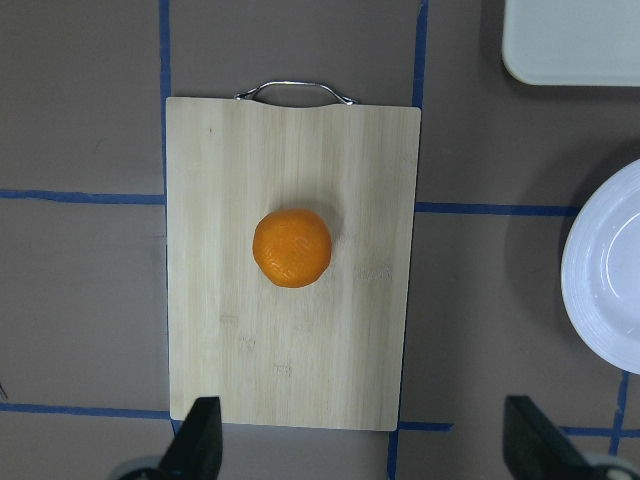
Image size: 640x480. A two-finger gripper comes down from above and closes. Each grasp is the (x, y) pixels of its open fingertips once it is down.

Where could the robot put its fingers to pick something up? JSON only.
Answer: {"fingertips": [[247, 224], [337, 267]]}

